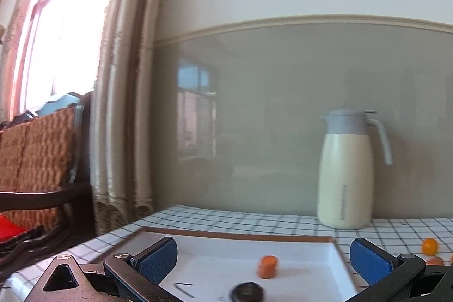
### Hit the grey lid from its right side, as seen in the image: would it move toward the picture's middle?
yes

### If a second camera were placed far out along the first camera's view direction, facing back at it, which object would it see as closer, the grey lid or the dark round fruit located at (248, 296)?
the grey lid

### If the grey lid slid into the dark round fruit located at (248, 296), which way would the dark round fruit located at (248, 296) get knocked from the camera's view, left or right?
left

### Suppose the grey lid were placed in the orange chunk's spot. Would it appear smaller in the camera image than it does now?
no

